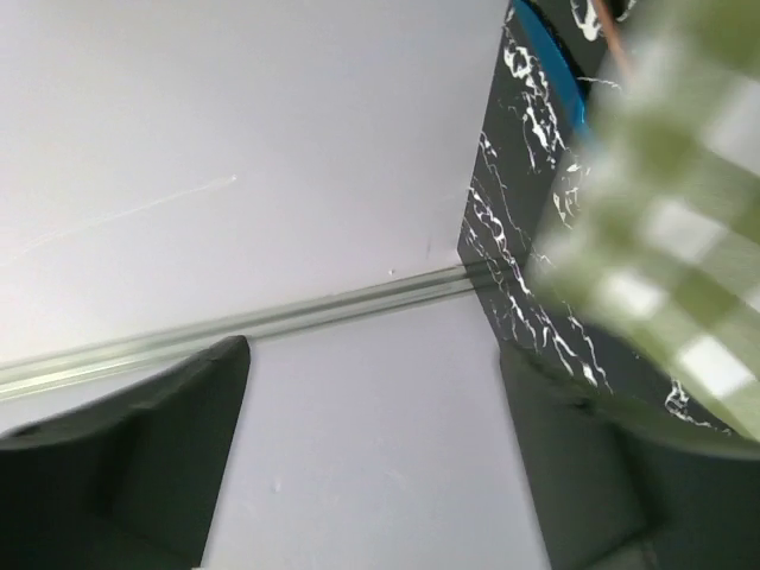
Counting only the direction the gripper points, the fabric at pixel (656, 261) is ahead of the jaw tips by 9.6 cm.
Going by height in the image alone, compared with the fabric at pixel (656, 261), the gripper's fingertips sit lower.
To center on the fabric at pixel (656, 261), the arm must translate right.
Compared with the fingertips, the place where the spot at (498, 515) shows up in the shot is lower.
